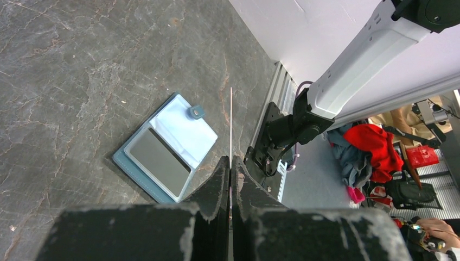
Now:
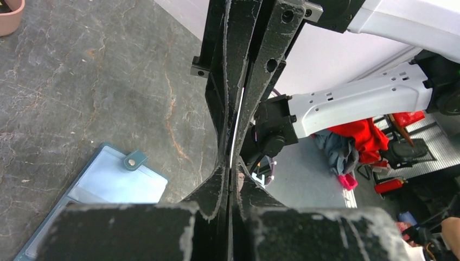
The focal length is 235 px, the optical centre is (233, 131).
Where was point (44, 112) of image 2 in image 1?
[140, 56]
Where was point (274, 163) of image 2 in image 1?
[297, 155]
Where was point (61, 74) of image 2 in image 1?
[153, 31]
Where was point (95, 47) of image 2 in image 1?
[177, 17]
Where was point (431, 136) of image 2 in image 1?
[441, 184]
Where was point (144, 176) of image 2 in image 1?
[202, 127]
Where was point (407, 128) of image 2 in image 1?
[418, 170]
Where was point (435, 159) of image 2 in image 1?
[441, 208]
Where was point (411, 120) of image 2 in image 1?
[424, 162]
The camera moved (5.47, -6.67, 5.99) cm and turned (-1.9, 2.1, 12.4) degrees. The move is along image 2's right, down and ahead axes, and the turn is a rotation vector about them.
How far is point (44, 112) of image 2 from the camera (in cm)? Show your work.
Same point in image 1: (140, 56)
Lens distortion: small
Corrected for the turn = (140, 56) rotated by (1.9, -2.1, -12.4) degrees = (114, 69)
Shift in x = 114 - 44 = 70 px
Pixels from centre = 114 - 233 = -119 px
Depth = (focal length * move right - pixels from centre * move ahead) / shift = (235 * 5.47 - (-119) * 5.99) / 70 = (1285.45 - (-712.81)) / 70 = 1998.26 / 70 = 28.5 cm
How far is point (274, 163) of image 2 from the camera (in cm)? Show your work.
Same point in image 1: (297, 155)
Lens distortion: small
Corrected for the turn = (297, 155) rotated by (1.9, -2.1, -12.4) degrees = (291, 134)
Shift in y = 134 - 163 = -29 px
Pixels from centre = 134 - 131 = 3 px
Depth = (focal length * move down - pixels from centre * move ahead) / shift = (235 * (-6.67) - 3 * 5.99) / (-29) = (-1567.45 - 17.97) / (-29) = -1585.42 / (-29) = 54.7 cm
